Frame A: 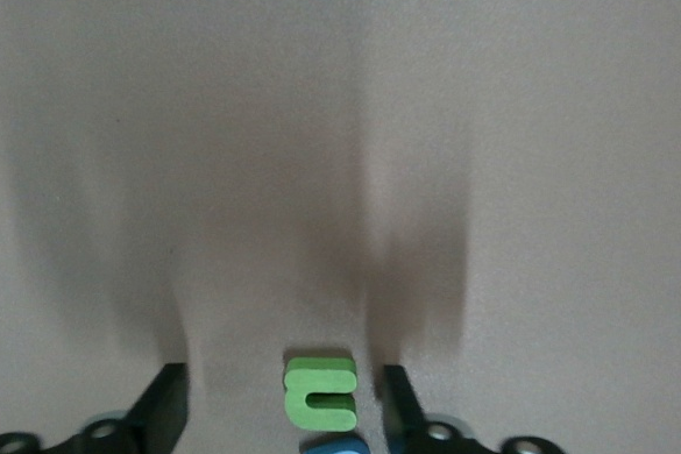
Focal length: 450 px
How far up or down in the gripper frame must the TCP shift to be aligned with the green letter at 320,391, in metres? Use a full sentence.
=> In the tool frame, the up-or-down offset from the tool line to the green letter at 320,391 is 0.009m up.
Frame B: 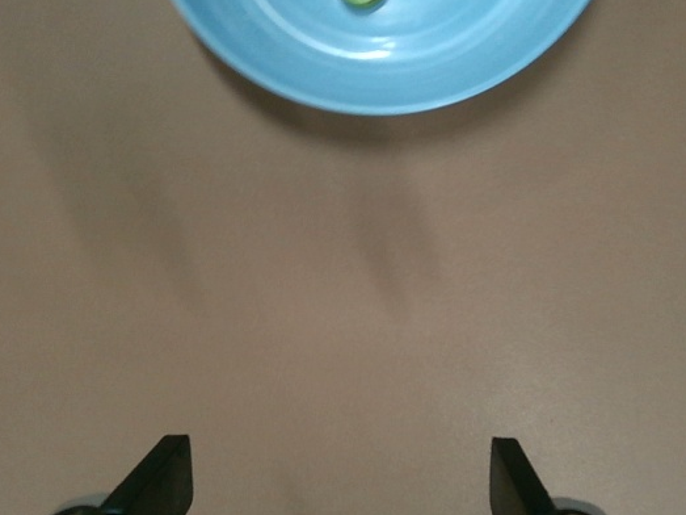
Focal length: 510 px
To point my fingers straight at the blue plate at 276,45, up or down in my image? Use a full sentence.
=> In this camera frame, the fingers aim at the blue plate at 276,45 once they move up.
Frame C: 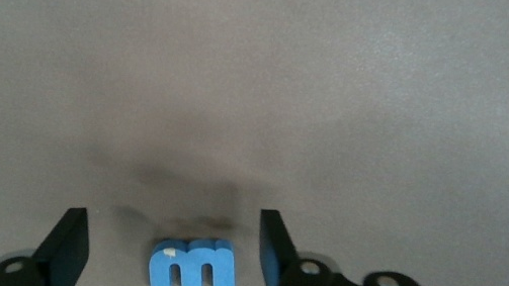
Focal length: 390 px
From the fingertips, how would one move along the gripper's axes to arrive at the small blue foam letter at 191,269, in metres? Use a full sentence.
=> I can touch the small blue foam letter at 191,269 with my fingertips by moving 0.008m right, 0.012m down and 0.003m back.
